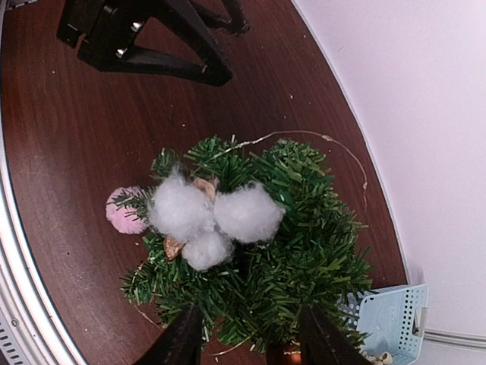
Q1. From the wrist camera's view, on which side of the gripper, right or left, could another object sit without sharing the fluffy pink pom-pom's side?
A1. right

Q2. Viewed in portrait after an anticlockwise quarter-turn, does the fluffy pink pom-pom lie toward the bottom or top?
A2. bottom

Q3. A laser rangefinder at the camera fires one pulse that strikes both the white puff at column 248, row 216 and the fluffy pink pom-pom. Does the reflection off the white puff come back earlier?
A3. yes

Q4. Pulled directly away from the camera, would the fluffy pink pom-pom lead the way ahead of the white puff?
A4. yes

